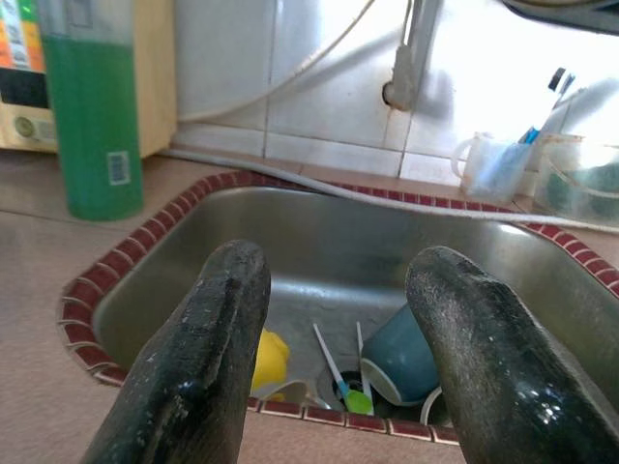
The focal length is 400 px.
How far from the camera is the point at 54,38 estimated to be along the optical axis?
0.839 feet

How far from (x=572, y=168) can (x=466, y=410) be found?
0.446 metres

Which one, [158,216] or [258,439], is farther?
[158,216]

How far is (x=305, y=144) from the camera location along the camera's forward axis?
0.533 m

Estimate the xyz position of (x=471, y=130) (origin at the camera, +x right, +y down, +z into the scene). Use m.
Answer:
(0.211, -0.135, 0.511)

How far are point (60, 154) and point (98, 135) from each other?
0.035 metres

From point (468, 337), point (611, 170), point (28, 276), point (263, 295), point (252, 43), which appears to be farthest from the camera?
point (252, 43)

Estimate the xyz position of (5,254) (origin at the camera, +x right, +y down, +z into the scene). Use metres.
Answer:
(-0.202, 0.014, 0.254)

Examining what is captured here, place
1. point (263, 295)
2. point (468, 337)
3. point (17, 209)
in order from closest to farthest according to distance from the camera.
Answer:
point (468, 337), point (263, 295), point (17, 209)

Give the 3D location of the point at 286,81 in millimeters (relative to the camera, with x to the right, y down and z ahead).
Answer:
(-32, -193, 492)

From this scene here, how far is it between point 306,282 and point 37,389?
14.19 inches

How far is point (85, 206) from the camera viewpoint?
304 millimetres

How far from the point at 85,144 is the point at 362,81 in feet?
1.110

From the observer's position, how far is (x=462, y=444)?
7.5cm

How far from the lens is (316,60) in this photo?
461 mm

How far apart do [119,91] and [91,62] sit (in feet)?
0.085

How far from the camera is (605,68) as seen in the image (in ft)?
1.547

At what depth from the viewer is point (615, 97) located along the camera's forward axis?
0.484 meters

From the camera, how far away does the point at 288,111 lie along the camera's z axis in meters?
0.517

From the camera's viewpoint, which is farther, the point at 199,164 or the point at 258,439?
the point at 199,164

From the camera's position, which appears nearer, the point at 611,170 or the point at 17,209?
the point at 17,209

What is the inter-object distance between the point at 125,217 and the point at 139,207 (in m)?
0.017

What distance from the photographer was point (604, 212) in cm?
42.6
